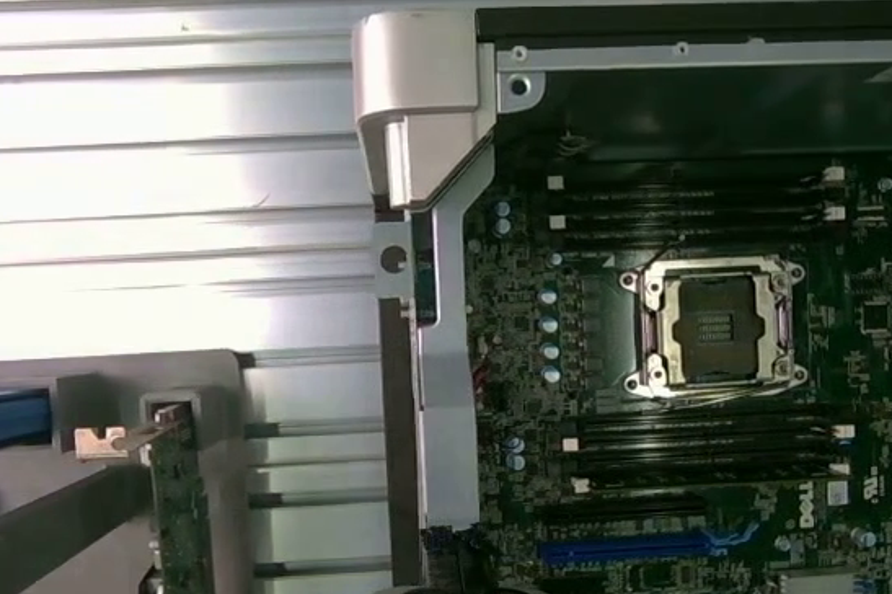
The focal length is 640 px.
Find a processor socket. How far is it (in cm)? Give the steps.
Location: (715, 317)
Opposite edges: (640, 330), (792, 323)
Apparent span = √((792 − 640)² + (330 − 323)²) = 152 px
True span ≈ 8.4 cm
Distance from the camera = focal length × true span ÷ apparent span = 640 × 8.4 ÷ 152 = 35.4 cm
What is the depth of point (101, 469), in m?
0.353
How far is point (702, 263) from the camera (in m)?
0.345
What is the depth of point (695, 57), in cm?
19.4
